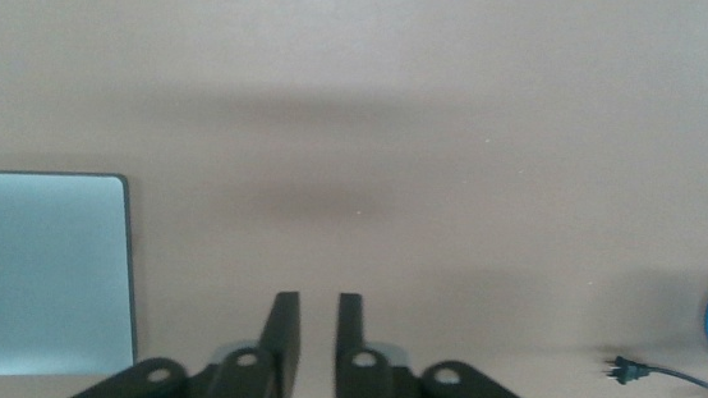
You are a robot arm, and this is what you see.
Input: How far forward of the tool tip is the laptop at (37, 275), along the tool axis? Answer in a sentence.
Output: Only counting the approach direction, the laptop at (37, 275) is forward of the fingertip plane by 31.2 cm.
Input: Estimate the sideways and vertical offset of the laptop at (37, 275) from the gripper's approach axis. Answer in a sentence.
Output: The in-plane displacement from the gripper axis to the laptop at (37, 275) amounts to 29.9 cm left and 10.6 cm down.
